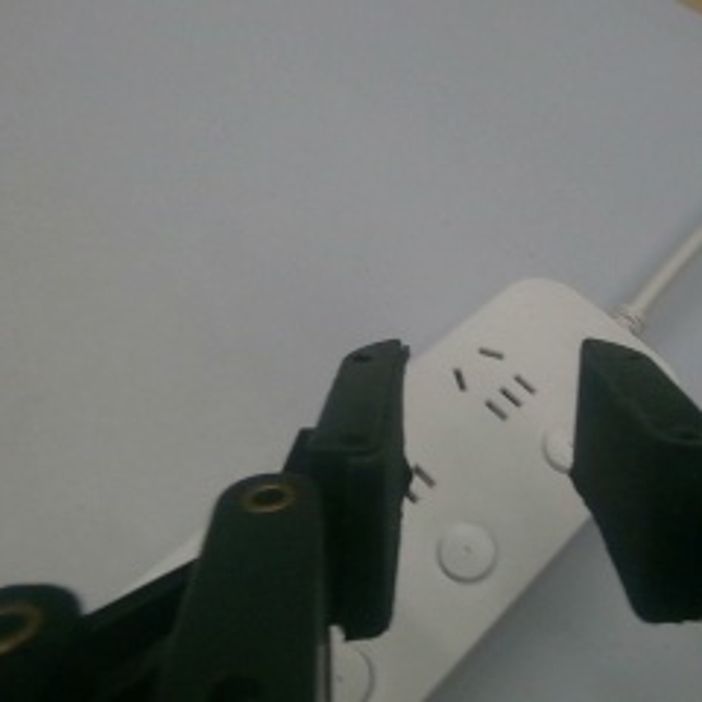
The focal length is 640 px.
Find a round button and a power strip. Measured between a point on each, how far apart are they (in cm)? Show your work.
Round button: at (463, 548), depth: about 16.2 cm
Power strip: at (495, 513), depth: about 16.9 cm
Gap in the image plane: about 1.2 cm
Depth gap = 16.9 - 16.2 = 0.7 cm
Total distance = sqrt(gap in the image plane^2 + depth gap^2) = sqrt(1.2^2 + 0.7^2) = 1.4 cm
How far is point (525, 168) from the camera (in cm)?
28.6
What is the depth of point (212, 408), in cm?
21.4
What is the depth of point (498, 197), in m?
0.276
